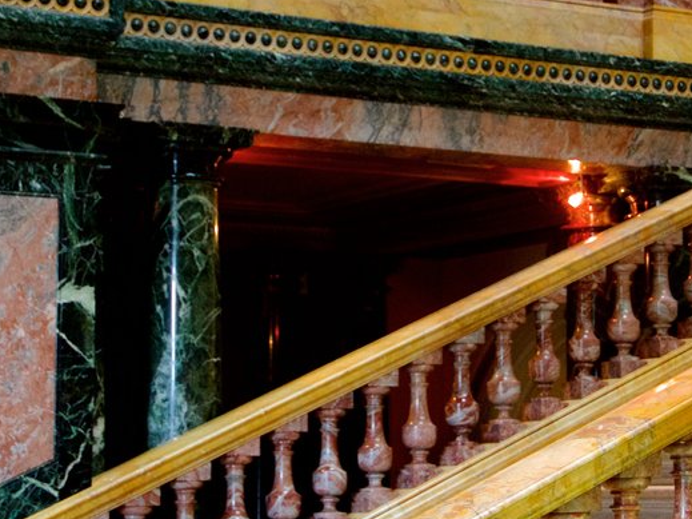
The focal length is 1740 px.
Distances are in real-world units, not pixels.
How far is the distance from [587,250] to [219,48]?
1.54 m

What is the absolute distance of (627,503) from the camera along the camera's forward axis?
365 cm

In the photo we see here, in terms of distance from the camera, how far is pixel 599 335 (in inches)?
329

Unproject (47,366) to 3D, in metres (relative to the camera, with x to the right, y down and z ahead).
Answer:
(-0.96, 0.34, 5.68)

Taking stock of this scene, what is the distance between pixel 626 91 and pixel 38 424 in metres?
2.98

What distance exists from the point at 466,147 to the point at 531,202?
9.85ft

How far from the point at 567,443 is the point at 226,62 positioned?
121 inches

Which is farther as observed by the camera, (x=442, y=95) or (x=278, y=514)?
(x=442, y=95)

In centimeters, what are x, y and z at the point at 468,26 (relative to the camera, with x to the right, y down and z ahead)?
(50, -94, 703)

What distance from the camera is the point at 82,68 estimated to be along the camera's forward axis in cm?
585

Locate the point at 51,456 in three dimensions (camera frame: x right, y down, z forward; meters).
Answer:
(-0.95, 0.64, 5.67)

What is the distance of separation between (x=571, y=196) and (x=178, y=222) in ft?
7.89

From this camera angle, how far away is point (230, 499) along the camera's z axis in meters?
5.58

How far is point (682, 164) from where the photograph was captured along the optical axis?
7486 millimetres

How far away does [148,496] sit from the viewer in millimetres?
5550

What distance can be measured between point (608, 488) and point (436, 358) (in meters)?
2.21

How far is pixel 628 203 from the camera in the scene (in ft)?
25.3

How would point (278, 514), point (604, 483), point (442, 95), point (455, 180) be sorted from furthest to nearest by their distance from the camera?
1. point (455, 180)
2. point (442, 95)
3. point (278, 514)
4. point (604, 483)

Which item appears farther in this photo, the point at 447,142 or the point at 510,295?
the point at 447,142

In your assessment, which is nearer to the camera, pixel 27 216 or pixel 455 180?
pixel 27 216

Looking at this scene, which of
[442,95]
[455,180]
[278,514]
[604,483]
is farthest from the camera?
[455,180]

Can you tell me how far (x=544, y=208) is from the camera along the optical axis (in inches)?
383

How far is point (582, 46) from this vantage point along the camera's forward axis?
7.34m
